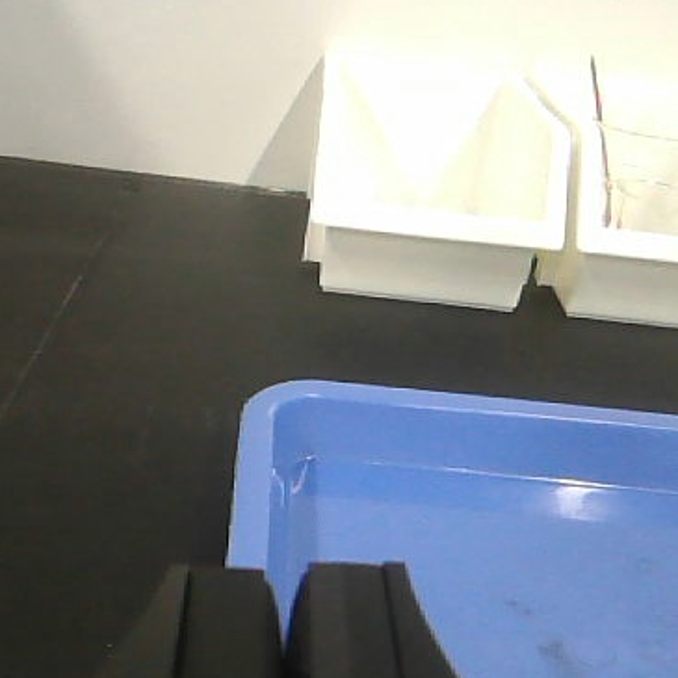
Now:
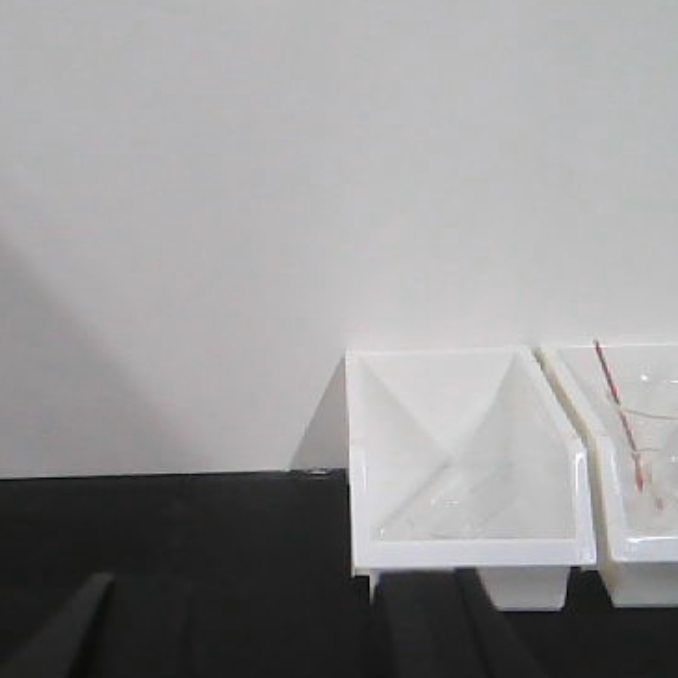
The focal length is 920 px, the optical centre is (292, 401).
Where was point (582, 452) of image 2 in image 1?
[566, 137]
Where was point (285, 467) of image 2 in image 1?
[242, 180]
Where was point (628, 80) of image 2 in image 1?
out of view
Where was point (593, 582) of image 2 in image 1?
[548, 297]
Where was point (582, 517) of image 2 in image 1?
[555, 198]
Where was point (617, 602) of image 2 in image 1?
[571, 311]
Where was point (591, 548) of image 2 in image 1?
[559, 233]
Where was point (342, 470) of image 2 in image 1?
[302, 190]
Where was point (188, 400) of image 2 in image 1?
[148, 84]
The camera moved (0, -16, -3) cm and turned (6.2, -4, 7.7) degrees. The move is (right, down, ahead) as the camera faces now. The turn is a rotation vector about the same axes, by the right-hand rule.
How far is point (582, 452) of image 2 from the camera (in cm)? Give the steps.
Match in image 1: (566, 137)
Lens distortion: small
Corrected for the turn = (566, 137) rotated by (-6.2, 4, -7.7) degrees = (597, 199)
Disparity in y = 199 − 452 = -253 px
Pixels from centre = 199 − 401 = -202 px
Depth = (focal length × move down − pixels from centre × move ahead) ÷ disparity = (920 × (-16) − (-202) × (-3)) ÷ (-253) = (-14720 − 606) ÷ (-253) = -15326 ÷ (-253) = 60.6 cm
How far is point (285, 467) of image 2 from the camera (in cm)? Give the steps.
Match in image 1: (242, 180)
Lens distortion: small
Corrected for the turn = (242, 180) rotated by (-6.2, 4, -7.7) degrees = (285, 287)
Disparity in y = 287 − 467 = -180 px
Pixels from centre = 287 − 401 = -114 px
Depth = (focal length × move down − pixels from centre × move ahead) ÷ disparity = (920 × (-16) − (-114) × (-3)) ÷ (-180) = (-14720 − 342) ÷ (-180) = -15062 ÷ (-180) = 83.7 cm
